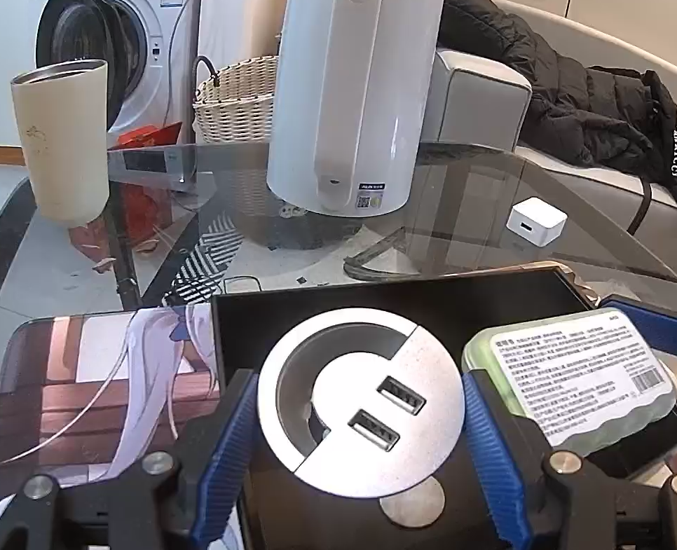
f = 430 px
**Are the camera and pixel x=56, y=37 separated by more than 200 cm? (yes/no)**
No

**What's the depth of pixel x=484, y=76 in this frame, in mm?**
773 mm

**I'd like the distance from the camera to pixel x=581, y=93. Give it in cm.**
99.2 cm

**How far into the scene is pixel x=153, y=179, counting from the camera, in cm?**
39.8 cm

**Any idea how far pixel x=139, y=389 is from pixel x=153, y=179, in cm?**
26.2 cm

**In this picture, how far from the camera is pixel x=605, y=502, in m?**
0.060 m

